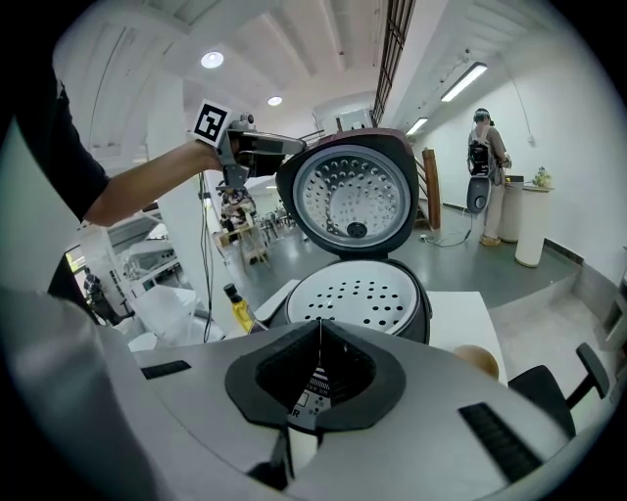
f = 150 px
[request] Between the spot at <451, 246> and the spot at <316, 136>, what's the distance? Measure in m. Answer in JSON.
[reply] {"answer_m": 6.54}
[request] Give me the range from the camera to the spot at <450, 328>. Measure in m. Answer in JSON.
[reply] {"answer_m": 0.28}
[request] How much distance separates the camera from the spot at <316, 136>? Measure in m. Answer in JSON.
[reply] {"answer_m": 5.49}
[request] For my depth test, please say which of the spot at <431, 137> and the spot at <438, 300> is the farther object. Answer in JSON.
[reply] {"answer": "spot at <431, 137>"}
